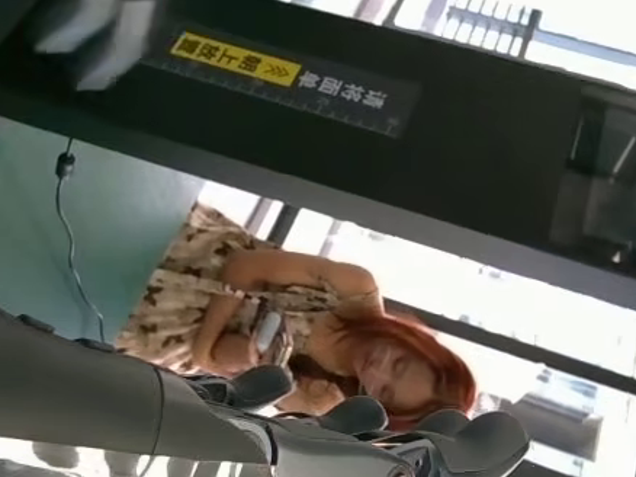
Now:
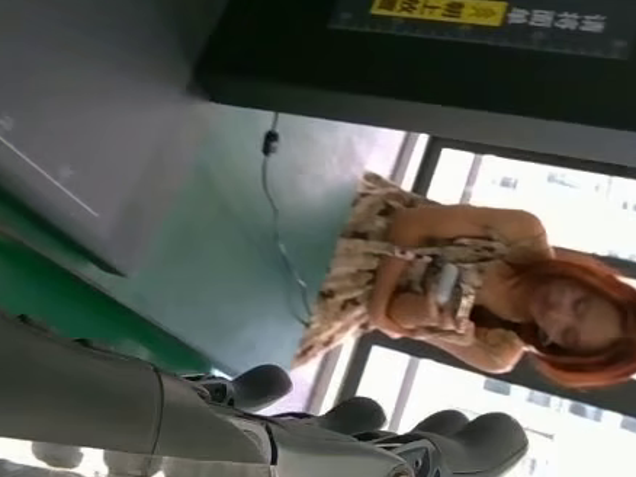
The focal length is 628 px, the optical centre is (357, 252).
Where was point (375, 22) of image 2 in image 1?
[172, 62]
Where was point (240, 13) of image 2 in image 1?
[37, 29]
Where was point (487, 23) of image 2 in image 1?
[278, 82]
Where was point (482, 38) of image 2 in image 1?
[271, 95]
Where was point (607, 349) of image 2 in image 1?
[419, 409]
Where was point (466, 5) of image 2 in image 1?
[264, 61]
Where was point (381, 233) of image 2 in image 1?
[215, 272]
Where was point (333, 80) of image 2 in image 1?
[118, 113]
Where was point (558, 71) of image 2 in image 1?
[335, 139]
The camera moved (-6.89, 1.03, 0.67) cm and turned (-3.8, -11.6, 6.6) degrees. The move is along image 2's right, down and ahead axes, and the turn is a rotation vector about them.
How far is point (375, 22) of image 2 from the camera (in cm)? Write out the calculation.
Same point in image 1: (172, 62)
Lens distortion: small
With the camera's turn undone = (172, 62) rotated by (3.8, 11.6, -6.6) degrees = (279, 40)
Shift in x = 279 - 375 = -96 px
Pixels from centre = 279 - 357 = -78 px
Depth = (focal length * move right - pixels from centre * move ahead) / shift = (628 * (-6.89) - (-78) * 0.67) / (-96) = (-4326.92 - (-52.26)) / (-96) = -4274.66 / (-96) = 44.5 cm
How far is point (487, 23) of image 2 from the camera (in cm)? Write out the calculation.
Same point in image 1: (278, 82)
Lens distortion: small
With the camera's turn undone = (278, 82) rotated by (3.8, 11.6, -6.6) degrees = (383, 41)
Shift in x = 383 - 487 = -104 px
Pixels from centre = 383 - 357 = 26 px
Depth = (focal length * move right - pixels from centre * move ahead) / shift = (628 * (-6.89) - 26 * 0.67) / (-104) = (-4326.92 - 17.42) / (-104) = -4344.34 / (-104) = 41.8 cm
